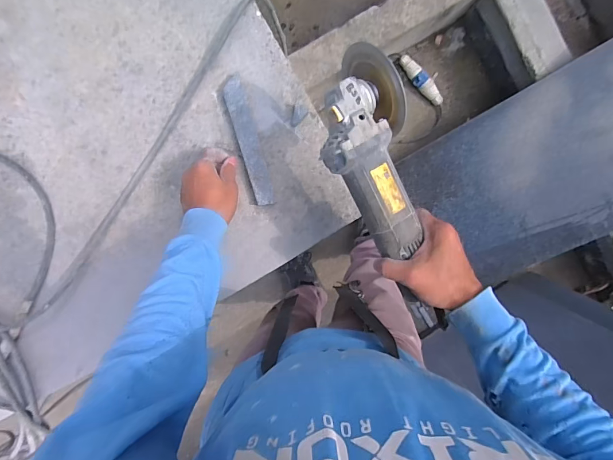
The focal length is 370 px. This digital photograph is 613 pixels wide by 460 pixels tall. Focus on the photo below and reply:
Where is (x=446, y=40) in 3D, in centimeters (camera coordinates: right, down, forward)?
(50.0, -67.7, 132.7)

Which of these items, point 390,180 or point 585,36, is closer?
point 390,180

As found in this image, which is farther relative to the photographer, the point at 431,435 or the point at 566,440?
the point at 566,440

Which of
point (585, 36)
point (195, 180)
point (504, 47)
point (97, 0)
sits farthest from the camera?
point (585, 36)

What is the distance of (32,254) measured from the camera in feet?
1.946

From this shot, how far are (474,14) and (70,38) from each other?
1.212m

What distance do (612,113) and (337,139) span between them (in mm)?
1160

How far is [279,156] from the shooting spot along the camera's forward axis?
58.1 cm

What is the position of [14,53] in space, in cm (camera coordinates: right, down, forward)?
(-44.7, -27.0, 56.9)

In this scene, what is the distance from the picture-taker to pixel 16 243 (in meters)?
0.589

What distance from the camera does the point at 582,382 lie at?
0.880m

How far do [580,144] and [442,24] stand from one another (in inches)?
23.02

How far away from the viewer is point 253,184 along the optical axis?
0.563m

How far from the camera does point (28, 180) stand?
22.53 inches

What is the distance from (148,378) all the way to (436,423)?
0.247 metres

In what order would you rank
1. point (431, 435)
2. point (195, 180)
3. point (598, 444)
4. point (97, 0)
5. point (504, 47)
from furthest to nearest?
point (504, 47) > point (97, 0) > point (195, 180) > point (598, 444) > point (431, 435)

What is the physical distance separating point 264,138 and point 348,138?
0.229 m

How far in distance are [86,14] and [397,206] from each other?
0.553 m

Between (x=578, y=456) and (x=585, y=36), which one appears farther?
(x=585, y=36)

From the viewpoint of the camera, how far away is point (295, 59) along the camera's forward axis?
111.6cm

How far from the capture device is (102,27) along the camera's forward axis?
0.566 meters

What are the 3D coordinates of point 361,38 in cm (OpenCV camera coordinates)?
(16.4, -57.0, 110.4)

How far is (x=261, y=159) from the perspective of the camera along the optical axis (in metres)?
0.565
